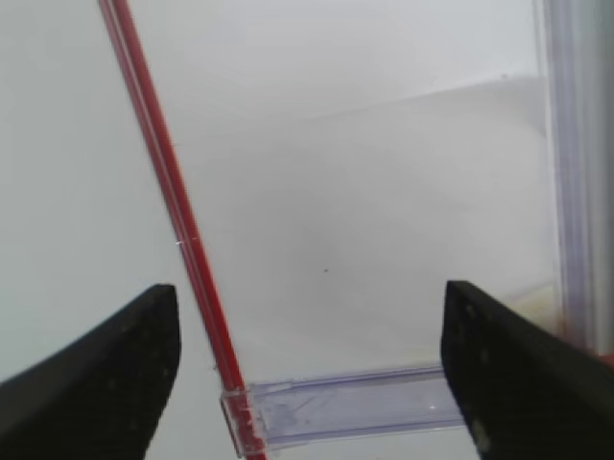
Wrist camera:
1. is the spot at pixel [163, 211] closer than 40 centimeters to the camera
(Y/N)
Y
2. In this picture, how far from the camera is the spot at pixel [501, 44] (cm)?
17.8 centimeters or so.
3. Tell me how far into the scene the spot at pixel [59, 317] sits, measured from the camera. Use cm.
Around 23.6 centimeters.
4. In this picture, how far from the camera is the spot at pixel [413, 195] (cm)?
Roughly 20.1 centimeters.
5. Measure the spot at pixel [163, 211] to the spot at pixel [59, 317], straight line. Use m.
Estimated: 0.083 meters.
